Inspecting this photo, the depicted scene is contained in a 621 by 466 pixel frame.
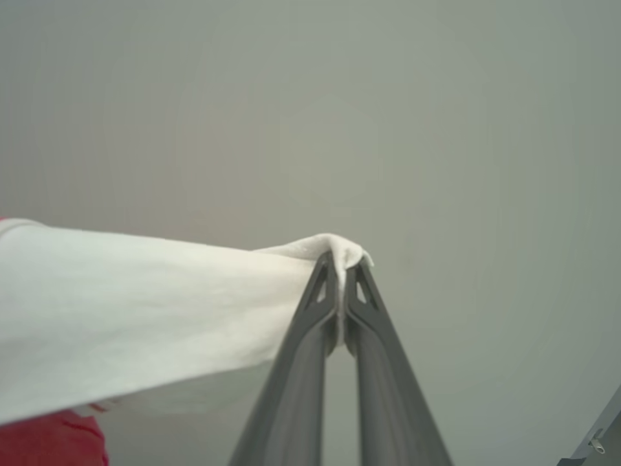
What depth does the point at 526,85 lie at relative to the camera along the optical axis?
25.7 centimetres

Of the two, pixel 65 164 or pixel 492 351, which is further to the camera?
pixel 492 351

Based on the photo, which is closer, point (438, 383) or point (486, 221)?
point (486, 221)

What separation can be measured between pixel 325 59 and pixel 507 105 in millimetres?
163

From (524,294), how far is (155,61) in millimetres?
411

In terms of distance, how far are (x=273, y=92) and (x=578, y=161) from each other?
0.291 metres

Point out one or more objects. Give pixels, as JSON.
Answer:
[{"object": "garment", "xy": [110, 311]}]

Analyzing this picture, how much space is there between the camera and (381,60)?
0.813ft

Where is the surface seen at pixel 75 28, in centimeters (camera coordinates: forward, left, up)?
(23.9, 17.7, 15.4)

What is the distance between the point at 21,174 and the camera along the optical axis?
279mm

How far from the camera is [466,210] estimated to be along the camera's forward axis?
0.291 m

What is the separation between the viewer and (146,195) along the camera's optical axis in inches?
11.27

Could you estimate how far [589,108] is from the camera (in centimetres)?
26.6

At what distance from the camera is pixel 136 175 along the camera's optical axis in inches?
11.02

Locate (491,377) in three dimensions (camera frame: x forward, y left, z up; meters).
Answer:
(0.368, -0.220, -0.176)

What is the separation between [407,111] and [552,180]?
0.159 metres

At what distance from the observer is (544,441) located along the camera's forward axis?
416 millimetres

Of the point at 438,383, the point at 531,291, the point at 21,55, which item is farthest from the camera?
the point at 438,383
